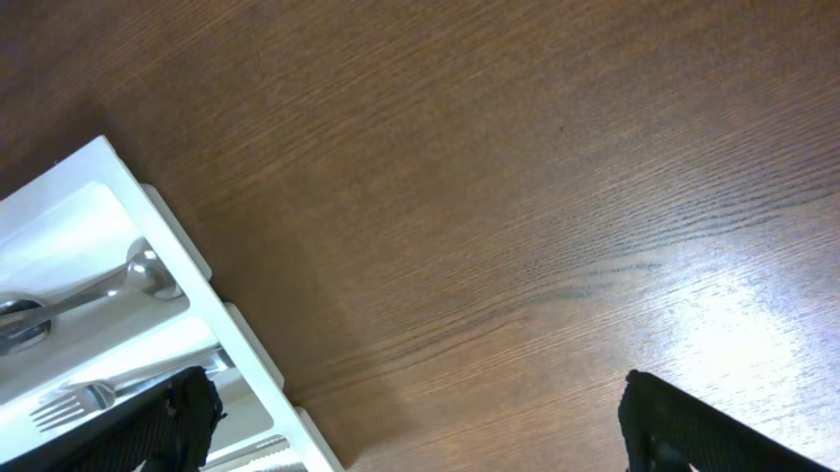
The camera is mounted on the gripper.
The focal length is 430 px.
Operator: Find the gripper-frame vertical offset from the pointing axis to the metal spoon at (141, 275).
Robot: 9.2 centimeters down
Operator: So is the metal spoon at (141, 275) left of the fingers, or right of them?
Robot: Left
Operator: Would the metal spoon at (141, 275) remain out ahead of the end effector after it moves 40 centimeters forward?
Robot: No
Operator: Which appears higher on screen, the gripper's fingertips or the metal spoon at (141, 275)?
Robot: The metal spoon at (141, 275)
